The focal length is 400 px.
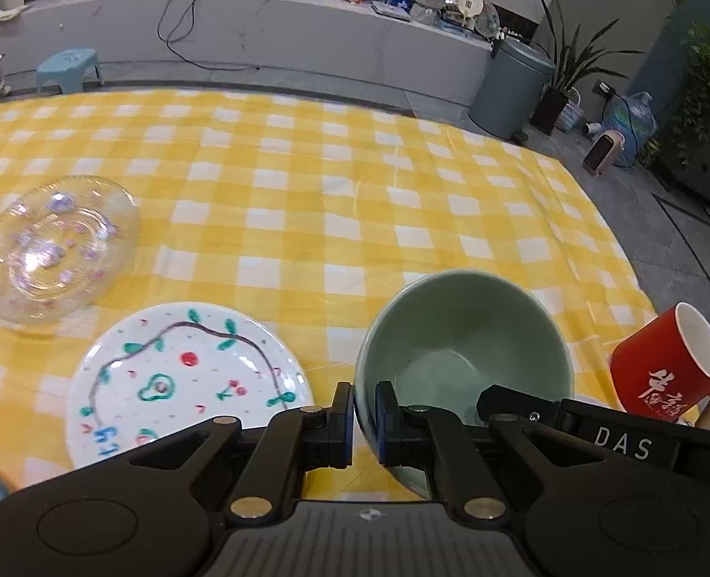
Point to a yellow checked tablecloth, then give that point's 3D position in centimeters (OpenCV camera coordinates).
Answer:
[313, 198], at (-3.6, -7.9, 34.3)

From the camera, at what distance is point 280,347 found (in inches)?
9.22

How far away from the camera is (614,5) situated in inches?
50.78

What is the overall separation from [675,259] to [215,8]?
2184mm

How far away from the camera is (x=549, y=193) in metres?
0.473

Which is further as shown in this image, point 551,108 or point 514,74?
point 551,108

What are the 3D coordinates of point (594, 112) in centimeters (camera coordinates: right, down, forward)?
(137.3, -103.7, 183.8)

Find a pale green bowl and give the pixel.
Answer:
(466,338)

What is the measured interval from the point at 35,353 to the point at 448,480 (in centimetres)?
26.1

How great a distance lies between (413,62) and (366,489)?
1.624 meters

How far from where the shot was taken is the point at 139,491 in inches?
2.30

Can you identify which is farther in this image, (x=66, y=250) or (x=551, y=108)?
(x=551, y=108)

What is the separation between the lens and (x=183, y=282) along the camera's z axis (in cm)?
25.8

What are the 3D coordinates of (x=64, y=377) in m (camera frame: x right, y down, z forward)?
(-0.181, 0.054, 0.194)

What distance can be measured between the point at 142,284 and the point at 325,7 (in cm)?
143.4

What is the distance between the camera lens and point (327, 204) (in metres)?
0.342

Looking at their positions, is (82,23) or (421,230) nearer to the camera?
(421,230)

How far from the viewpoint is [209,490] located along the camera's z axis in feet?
0.229

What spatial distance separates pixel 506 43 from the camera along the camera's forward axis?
1263 millimetres
